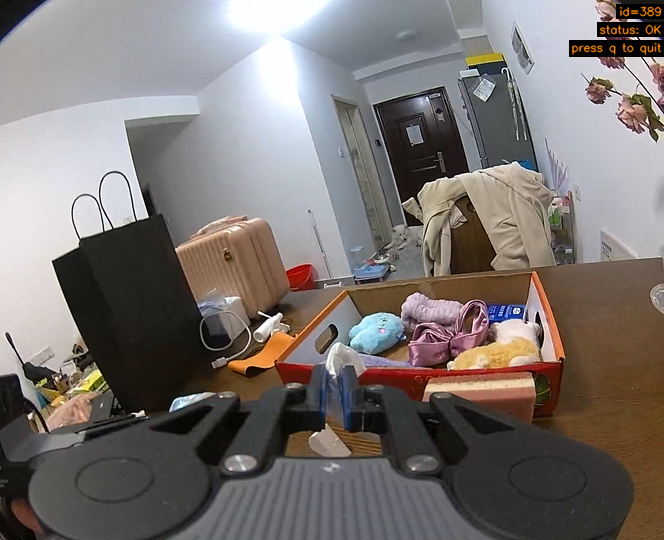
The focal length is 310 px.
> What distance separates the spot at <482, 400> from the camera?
8.8 in
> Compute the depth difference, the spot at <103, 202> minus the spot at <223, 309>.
55.6 in
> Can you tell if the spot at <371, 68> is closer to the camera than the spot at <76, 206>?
no
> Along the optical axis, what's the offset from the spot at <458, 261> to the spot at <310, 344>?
-26.2 in
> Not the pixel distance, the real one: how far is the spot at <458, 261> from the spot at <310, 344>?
34.1 in
